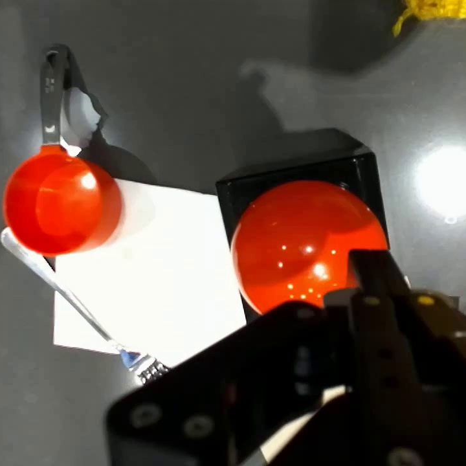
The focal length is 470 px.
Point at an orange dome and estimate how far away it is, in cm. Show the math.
Position in the image: (297, 235)
Edge pixels: (239, 285), (363, 202)
Size in pixels = sqrt((363 - 239)^2 + (285 - 202)^2) = 149 px
True size ≈ 8.3 cm
Depth = focal length * true size / size in pixels = 470 * 8.3 / 149 = 26.2 cm
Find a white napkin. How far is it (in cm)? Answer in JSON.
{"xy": [158, 272], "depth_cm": 37.7}
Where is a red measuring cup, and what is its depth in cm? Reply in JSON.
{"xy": [61, 204], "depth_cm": 36.7}
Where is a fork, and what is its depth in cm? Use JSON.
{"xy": [68, 294], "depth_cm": 39.1}
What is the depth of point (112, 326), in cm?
39.4
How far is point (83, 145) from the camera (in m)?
0.359
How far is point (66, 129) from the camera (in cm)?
34.9
